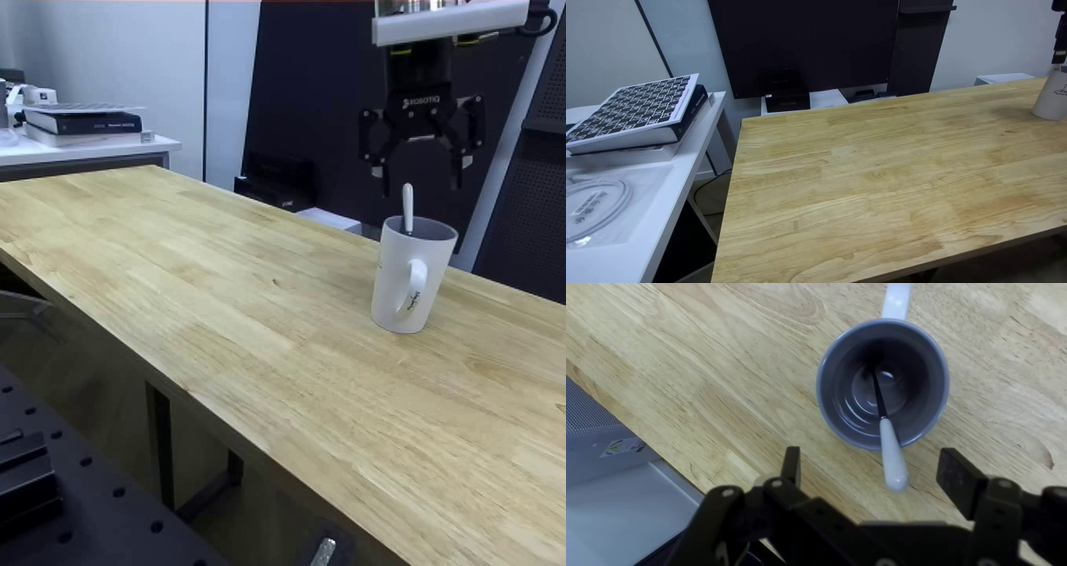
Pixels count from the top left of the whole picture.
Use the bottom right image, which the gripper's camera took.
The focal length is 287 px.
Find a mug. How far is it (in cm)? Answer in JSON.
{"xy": [918, 412], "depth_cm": 20.9}
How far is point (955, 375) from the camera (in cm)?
29.1
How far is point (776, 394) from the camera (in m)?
0.33
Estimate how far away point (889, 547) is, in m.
0.09
